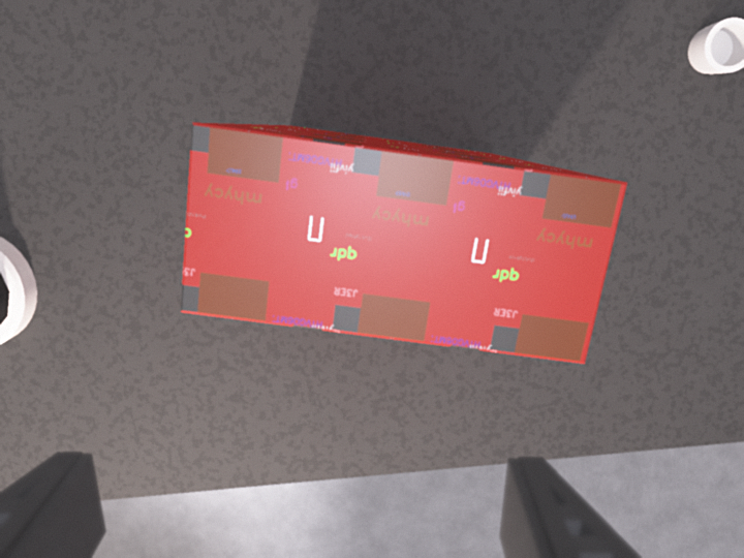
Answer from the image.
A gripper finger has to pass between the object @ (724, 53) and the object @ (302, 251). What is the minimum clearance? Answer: Roughly 5.8 inches.
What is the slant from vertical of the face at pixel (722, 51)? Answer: Roughly 90 degrees.
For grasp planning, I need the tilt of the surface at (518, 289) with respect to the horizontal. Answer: Roughly 0 degrees.
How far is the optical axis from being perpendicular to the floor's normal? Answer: Roughly 76 degrees.
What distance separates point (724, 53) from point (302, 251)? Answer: Roughly 14.3 inches.
